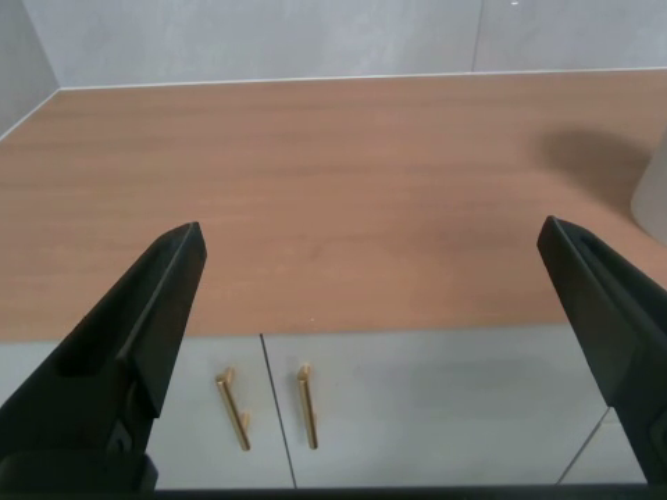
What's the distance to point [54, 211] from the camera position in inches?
Approx. 21.4 in.
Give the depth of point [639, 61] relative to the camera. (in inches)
Approx. 34.1 in.
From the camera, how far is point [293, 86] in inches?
Approx. 33.1 in.
